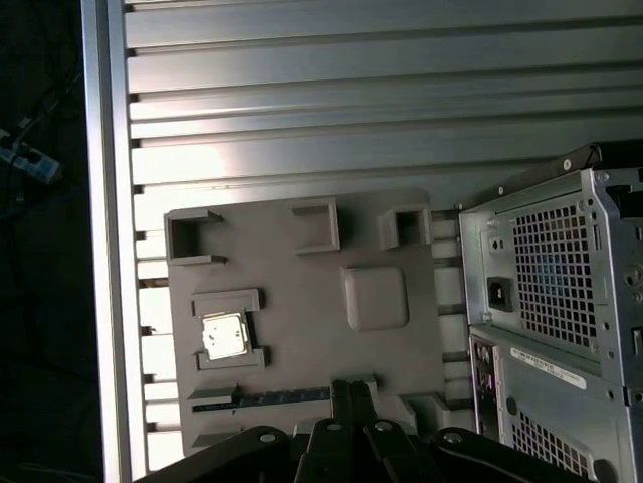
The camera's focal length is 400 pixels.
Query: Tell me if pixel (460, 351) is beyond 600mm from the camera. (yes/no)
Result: no
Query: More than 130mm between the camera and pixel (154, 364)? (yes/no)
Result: yes
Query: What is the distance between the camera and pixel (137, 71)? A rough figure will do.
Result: 340mm
